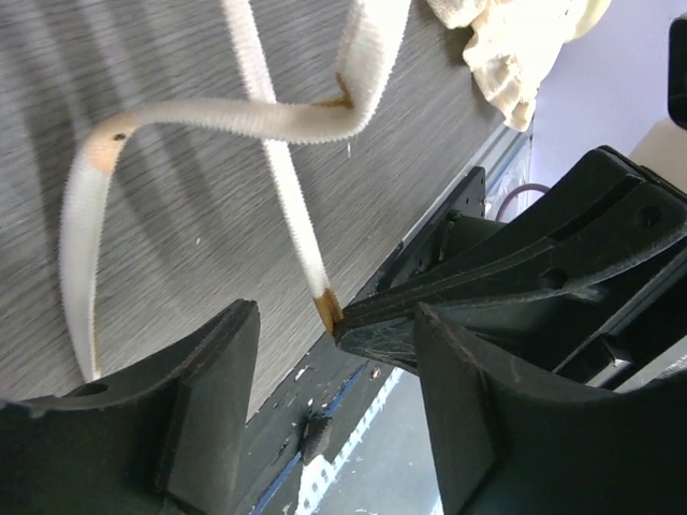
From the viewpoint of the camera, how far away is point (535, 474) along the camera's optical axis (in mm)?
62

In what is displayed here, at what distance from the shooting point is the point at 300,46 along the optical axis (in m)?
0.20

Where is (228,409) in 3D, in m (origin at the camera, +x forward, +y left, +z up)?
(0.110, 0.031, -0.039)

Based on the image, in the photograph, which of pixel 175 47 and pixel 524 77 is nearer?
pixel 175 47

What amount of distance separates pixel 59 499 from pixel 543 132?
0.65 m

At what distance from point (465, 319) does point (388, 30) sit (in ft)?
0.35

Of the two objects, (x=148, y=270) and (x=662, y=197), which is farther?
(x=148, y=270)

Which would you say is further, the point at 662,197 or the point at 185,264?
the point at 185,264

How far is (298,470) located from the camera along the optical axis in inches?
10.94

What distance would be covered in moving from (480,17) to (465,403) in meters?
0.30

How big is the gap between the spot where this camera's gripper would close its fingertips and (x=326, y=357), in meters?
0.14

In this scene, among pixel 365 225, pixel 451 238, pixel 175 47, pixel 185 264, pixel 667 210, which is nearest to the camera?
pixel 667 210

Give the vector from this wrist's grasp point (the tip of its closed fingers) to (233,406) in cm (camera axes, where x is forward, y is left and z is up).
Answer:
(-3.3, 2.7, -2.2)

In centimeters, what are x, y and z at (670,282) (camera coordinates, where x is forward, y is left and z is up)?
(13.5, -10.6, -0.7)

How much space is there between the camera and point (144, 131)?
14.6 centimetres

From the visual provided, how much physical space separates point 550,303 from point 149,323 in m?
0.15

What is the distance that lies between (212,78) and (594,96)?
0.52 m

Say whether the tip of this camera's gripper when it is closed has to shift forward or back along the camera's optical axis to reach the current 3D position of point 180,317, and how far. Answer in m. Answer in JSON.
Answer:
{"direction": "forward", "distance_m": 0.027}

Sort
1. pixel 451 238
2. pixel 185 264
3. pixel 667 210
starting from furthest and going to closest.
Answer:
pixel 451 238 → pixel 185 264 → pixel 667 210

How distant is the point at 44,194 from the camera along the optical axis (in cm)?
12.6

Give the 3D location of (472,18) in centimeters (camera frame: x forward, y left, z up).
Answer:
(29.2, -9.0, 16.9)

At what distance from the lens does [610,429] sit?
0.05m

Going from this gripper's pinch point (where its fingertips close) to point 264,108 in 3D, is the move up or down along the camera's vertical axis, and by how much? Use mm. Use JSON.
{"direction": "up", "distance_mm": 54}

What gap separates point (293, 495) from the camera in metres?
0.28

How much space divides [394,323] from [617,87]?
514mm

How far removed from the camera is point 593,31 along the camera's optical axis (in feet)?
1.57

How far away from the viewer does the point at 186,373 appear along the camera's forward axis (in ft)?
0.27
